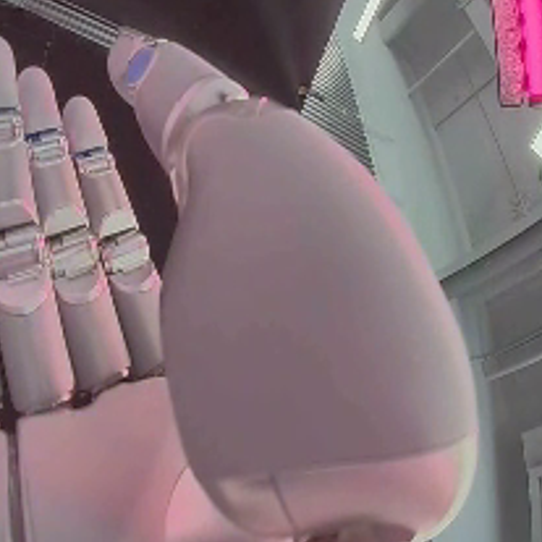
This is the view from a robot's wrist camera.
Can you tell me which is farther away, point [509, 202] or point [184, 9]? Reply in plain English.
=> Of point [509, 202] and point [184, 9], the one with the larger depth is point [509, 202].
How far do you reckon point [509, 202] is from point [184, 9] in feet? No need to be exact. Reply in plain English.
=> The Euclidean distance from point [509, 202] to point [184, 9] measures 7 feet.
Judge whether point [493, 106] lies more than 3 feet away from the camera.
=> Yes.
What is the depth value of point [92, 51] in feet? No need to be exact. Reply in plain English.
=> Looking through the camera, point [92, 51] is about 3 feet away.
how far away is point [299, 85] from point [399, 95]
Use feet. No need to be exact. Reply in plain English.
=> The 3D distance between point [399, 95] and point [299, 85] comes to 5 feet.
